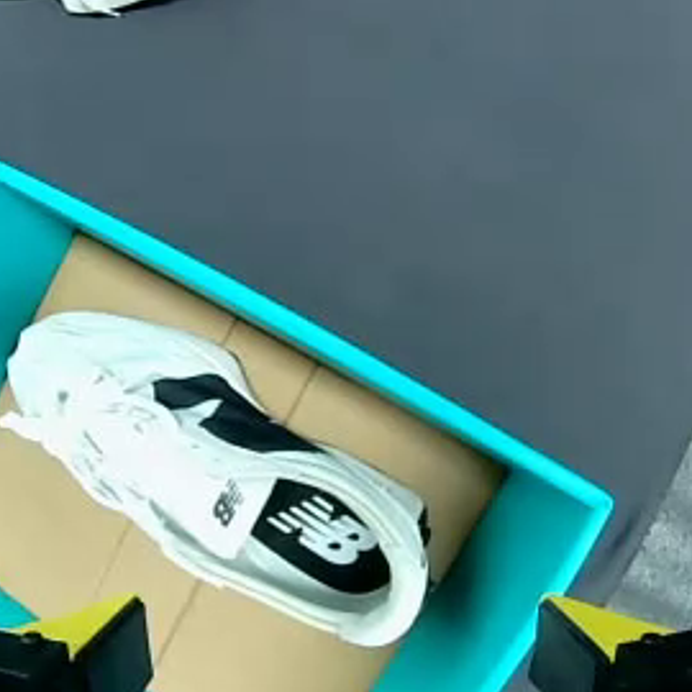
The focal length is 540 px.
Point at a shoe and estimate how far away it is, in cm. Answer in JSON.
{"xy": [147, 411], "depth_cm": 26.2}
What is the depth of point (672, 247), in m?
0.359
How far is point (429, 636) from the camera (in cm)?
32.3
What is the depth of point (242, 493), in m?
0.264
